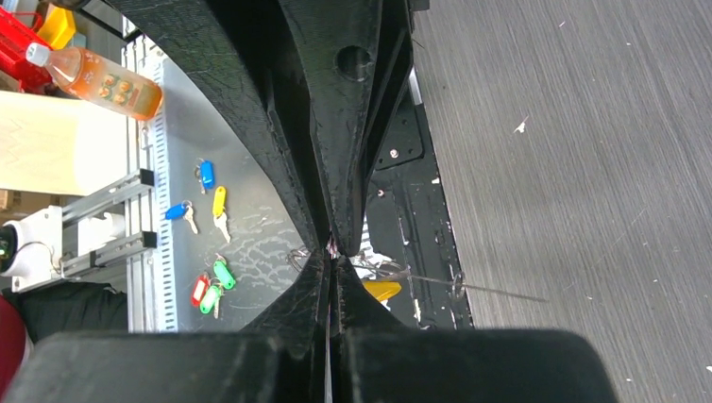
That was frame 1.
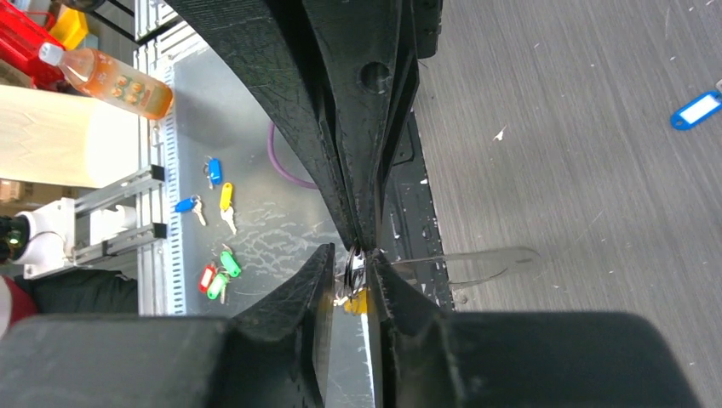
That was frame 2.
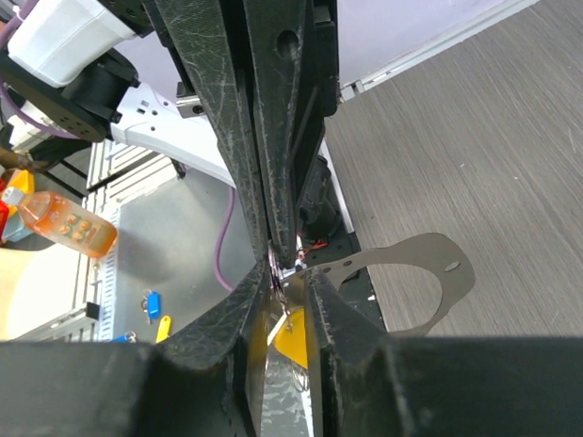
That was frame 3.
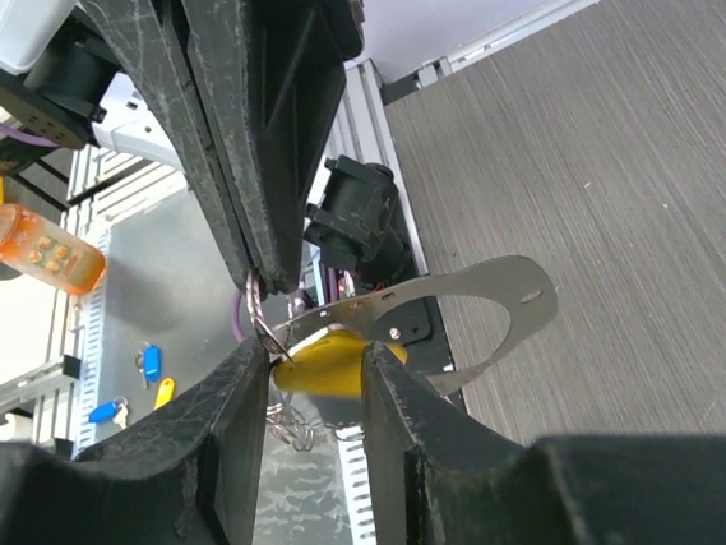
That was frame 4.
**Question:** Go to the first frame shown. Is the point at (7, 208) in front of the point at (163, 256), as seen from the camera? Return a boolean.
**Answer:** False

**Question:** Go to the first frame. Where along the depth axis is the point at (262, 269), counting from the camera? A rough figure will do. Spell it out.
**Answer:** Five hundred eighty-two millimetres.

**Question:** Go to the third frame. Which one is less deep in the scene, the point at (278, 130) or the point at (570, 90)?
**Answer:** The point at (278, 130).

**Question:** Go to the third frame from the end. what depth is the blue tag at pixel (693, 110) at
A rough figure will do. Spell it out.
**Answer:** Three hundred seventy-four millimetres.

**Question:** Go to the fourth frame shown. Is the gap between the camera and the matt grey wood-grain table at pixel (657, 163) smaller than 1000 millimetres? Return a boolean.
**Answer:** True

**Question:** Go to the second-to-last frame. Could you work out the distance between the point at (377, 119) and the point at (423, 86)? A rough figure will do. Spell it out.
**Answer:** Eighty-seven millimetres.

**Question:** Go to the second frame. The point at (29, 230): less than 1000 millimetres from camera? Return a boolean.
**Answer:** True

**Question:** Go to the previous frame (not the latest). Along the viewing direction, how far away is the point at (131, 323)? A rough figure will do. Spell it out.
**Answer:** Six hundred ninety-nine millimetres.

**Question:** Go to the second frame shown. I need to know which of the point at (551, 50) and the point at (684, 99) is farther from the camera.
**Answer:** The point at (551, 50).

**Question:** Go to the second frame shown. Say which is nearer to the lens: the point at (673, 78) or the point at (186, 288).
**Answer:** The point at (673, 78).

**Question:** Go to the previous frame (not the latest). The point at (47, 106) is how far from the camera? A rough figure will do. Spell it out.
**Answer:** Four hundred seventeen millimetres.

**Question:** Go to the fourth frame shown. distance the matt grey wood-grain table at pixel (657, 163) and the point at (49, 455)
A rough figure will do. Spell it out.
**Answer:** Five hundred seventy-four millimetres.

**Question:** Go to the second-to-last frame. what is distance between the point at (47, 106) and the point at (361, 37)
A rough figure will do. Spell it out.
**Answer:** Five hundred ten millimetres.

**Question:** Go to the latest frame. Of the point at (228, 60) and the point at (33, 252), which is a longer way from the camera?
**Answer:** The point at (33, 252).

